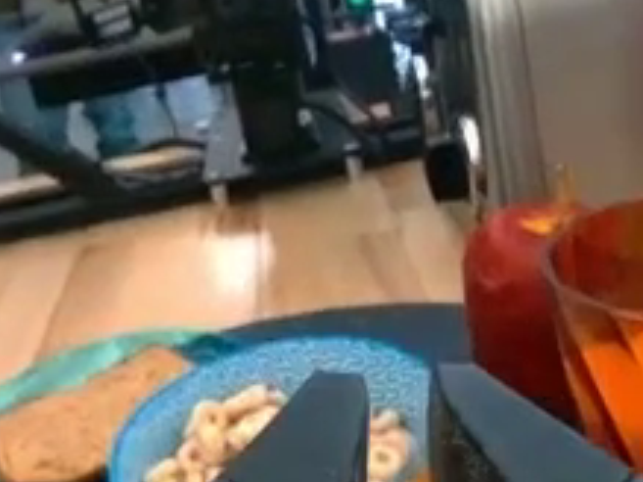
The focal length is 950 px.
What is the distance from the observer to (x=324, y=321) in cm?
53.1

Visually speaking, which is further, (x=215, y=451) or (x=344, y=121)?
(x=344, y=121)

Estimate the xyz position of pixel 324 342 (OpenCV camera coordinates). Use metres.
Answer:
(0.001, 0.041, 0.391)

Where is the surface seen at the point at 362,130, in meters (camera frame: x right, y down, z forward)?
(0.033, -0.088, 0.761)

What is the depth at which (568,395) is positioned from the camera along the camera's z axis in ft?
1.280

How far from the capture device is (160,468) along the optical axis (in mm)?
347

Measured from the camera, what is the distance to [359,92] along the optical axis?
2.622ft

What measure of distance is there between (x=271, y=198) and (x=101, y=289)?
0.546 ft

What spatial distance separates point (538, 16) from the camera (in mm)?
458

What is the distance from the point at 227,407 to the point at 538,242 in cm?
14.2

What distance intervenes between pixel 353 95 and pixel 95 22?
26.4cm

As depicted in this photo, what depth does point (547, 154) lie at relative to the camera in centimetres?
47.9

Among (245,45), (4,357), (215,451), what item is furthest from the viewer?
(245,45)

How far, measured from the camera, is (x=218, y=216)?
729mm

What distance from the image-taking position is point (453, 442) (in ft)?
0.306

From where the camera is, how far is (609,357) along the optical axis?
269 millimetres

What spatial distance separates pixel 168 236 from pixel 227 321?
0.169m

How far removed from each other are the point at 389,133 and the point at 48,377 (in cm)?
37.0

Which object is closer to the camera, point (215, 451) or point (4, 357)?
point (215, 451)

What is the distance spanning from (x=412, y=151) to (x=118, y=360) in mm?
339

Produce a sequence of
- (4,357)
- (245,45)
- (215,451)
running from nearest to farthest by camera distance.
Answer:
(215,451), (4,357), (245,45)

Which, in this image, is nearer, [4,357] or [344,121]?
[4,357]

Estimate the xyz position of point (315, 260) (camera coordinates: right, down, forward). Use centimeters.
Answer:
(-0.4, 1.2, 61.7)
